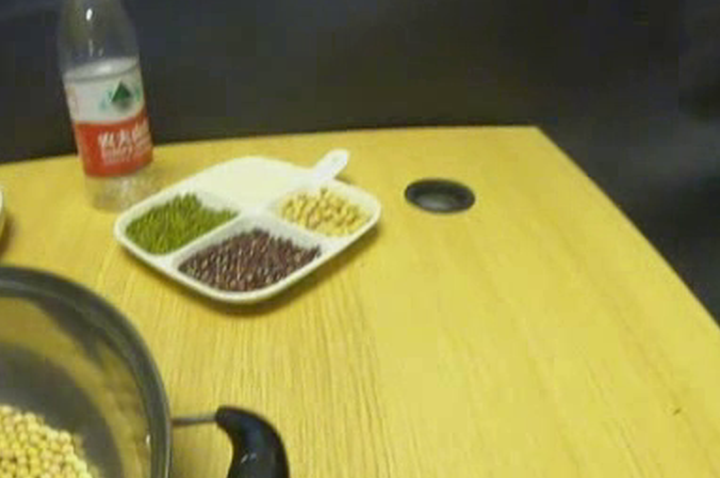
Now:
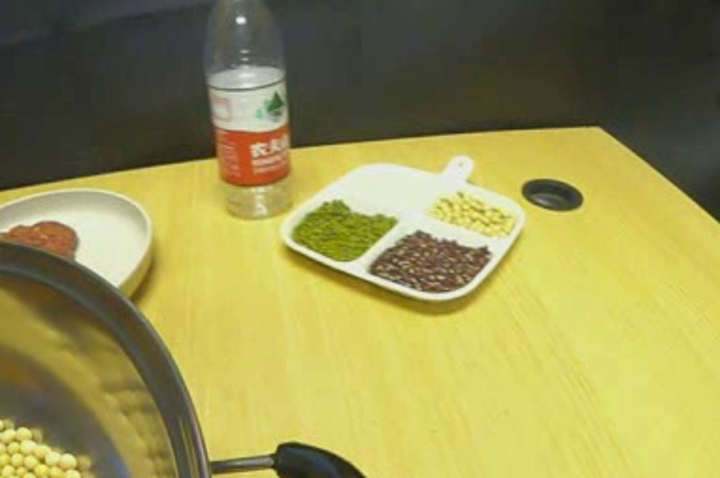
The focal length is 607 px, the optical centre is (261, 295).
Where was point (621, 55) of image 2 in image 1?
[556, 46]
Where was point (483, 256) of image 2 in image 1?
[310, 257]
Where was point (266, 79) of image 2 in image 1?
[114, 69]
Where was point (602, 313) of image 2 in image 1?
[435, 329]
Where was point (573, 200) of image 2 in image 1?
[463, 203]
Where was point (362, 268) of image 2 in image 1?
[173, 263]
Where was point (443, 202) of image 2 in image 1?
[298, 198]
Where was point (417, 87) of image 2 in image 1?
[317, 80]
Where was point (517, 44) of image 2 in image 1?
[430, 33]
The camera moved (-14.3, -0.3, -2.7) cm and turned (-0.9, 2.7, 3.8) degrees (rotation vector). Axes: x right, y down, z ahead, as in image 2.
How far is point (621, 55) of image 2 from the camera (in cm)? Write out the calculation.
Match in image 1: (556, 46)
Lens distortion: too large to triangulate
Depth ~ 51.2 cm
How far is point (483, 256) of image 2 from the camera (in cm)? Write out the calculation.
Match in image 1: (310, 257)
Lens distortion: too large to triangulate
Depth ~ 39.8 cm
